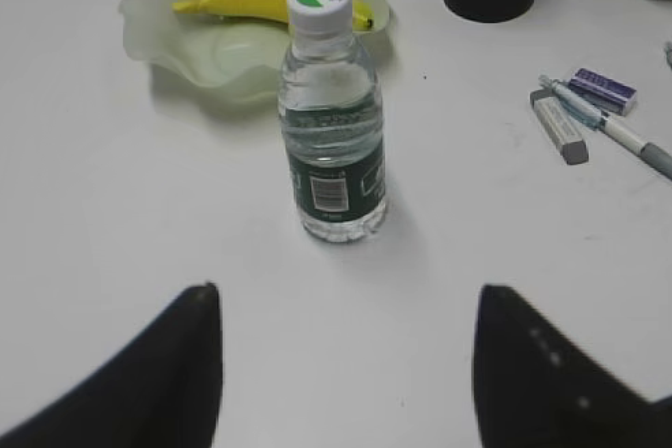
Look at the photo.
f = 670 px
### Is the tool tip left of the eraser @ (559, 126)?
yep

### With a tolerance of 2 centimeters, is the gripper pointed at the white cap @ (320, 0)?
nope

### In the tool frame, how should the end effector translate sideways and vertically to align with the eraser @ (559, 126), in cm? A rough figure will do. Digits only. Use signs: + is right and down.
[15, 8]

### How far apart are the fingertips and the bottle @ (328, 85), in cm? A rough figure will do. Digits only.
22

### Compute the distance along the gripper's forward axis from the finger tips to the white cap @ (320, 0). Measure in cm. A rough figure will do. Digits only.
22

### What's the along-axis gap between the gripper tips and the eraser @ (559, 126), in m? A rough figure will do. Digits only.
0.35

